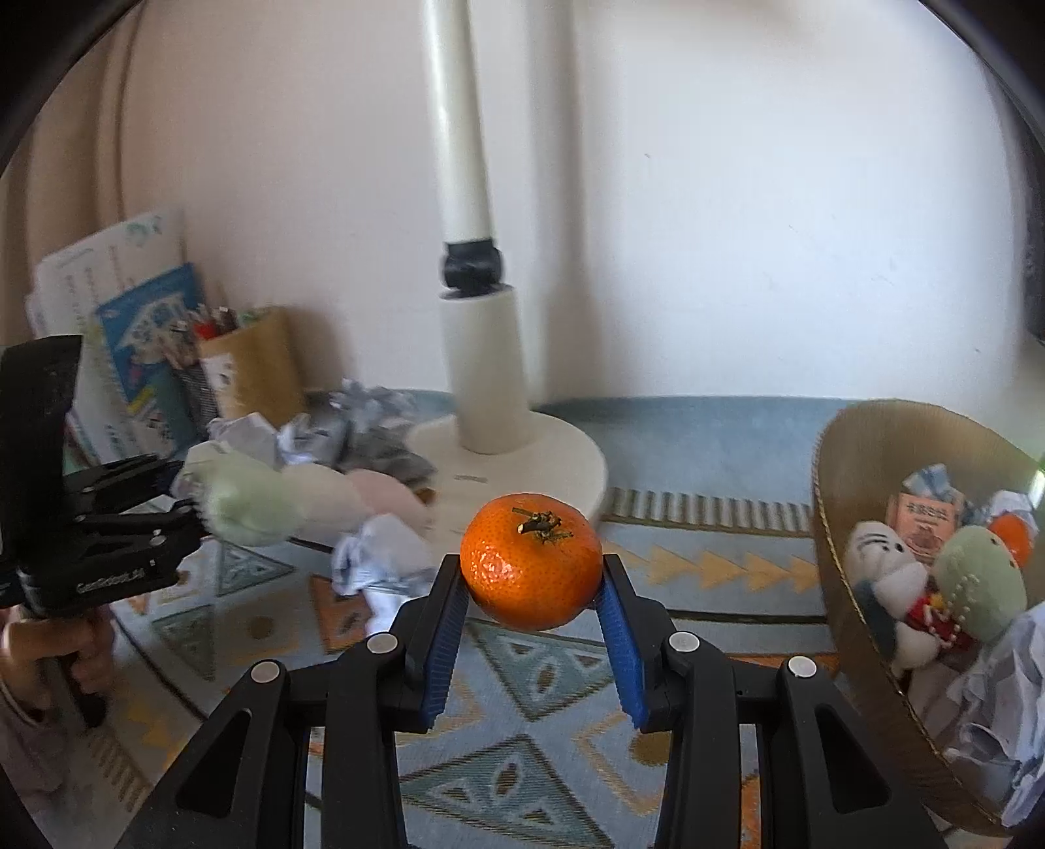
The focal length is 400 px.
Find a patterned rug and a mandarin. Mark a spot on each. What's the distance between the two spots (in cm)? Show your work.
Patterned rug: pixel (523, 758), depth ~ 12.1 cm
Mandarin: pixel (531, 560), depth ~ 10.2 cm
Difference across the image ~ 8.5 cm
Depth difference = 12.1 - 10.2 = 1.9 cm
Straight-line distance = sqrt(difference across the image**2 + depth difference**2) = sqrt(8.5**2 + 1.9**2) = 8.7 cm
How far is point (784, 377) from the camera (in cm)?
25.4
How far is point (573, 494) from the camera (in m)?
0.221
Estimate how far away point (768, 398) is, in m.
0.266
